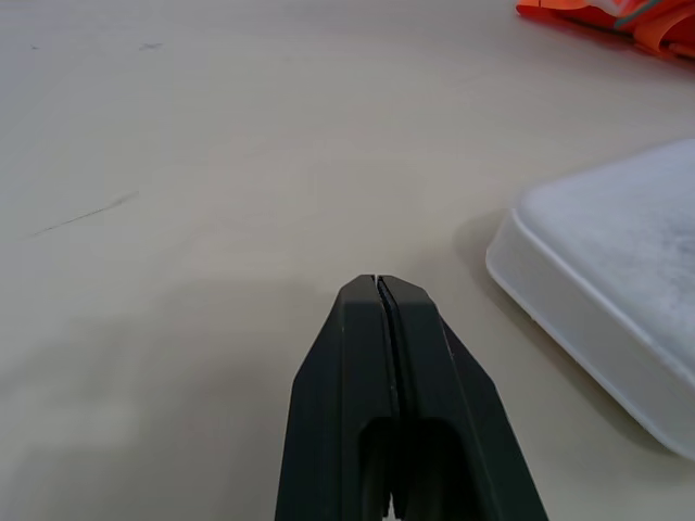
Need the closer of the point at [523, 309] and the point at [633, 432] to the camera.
point at [633, 432]
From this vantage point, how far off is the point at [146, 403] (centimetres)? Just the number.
10.0
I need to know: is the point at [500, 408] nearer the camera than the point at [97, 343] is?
yep
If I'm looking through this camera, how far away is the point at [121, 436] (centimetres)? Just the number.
9.6
